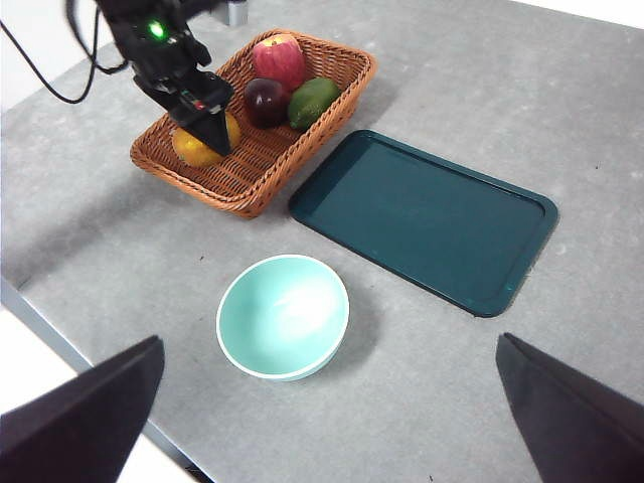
Which of the dark tray @ (423, 216) and the spot at (200, 28) is at the front, depth-wise?

The dark tray @ (423, 216) is nearer the lens.

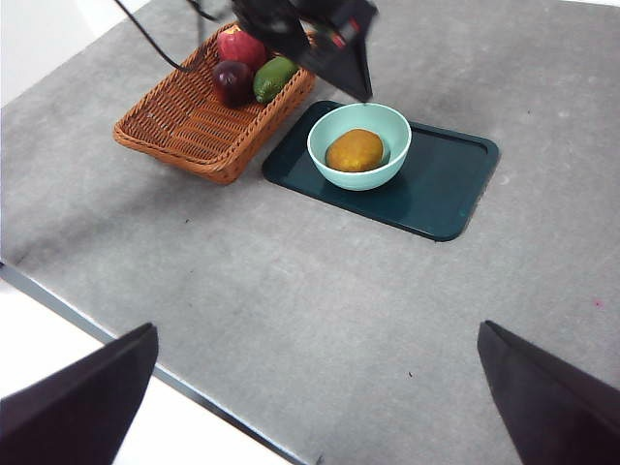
Which of the orange-brown fruit @ (355, 150) and the spot at (511, 308) is at the front, depth-wise?

The spot at (511, 308) is nearer the lens.

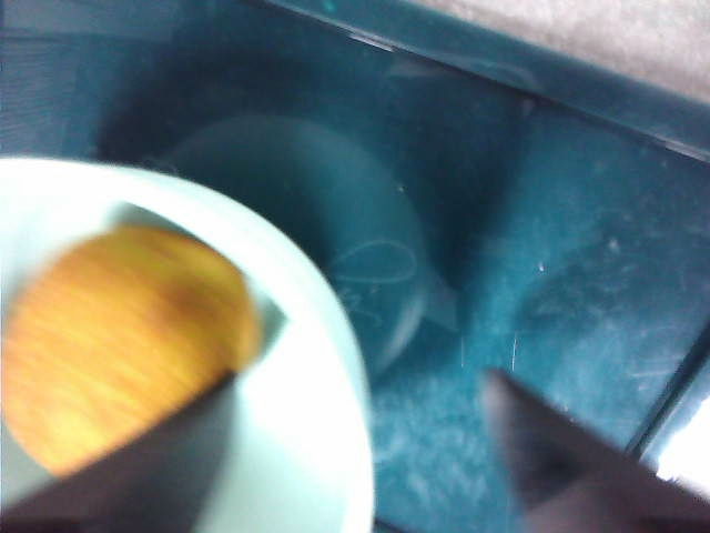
Which of the spot at (312, 282) and the fruit @ (117, 339) is at the front, depth-wise?

The fruit @ (117, 339) is nearer the lens.

